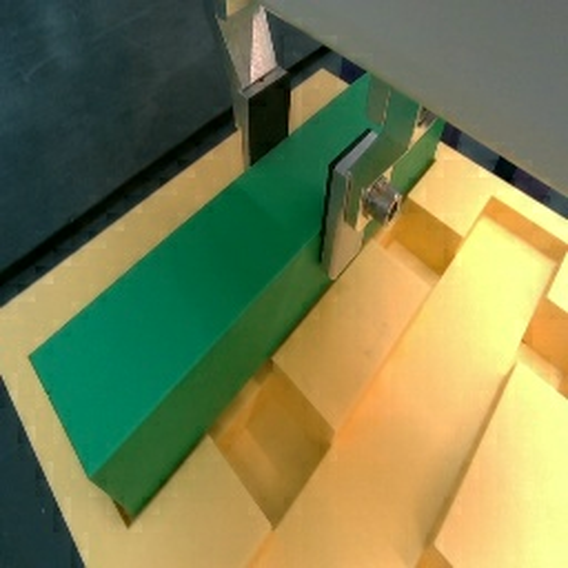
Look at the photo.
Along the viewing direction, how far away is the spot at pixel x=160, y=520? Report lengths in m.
approx. 0.112m
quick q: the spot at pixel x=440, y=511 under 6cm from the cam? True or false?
false
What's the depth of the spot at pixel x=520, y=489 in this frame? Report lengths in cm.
approx. 11.7cm
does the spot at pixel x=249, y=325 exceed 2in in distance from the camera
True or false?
true
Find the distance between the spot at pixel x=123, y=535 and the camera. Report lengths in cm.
approx. 11.0cm
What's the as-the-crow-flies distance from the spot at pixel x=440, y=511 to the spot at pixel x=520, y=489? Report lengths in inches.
approx. 1.0in
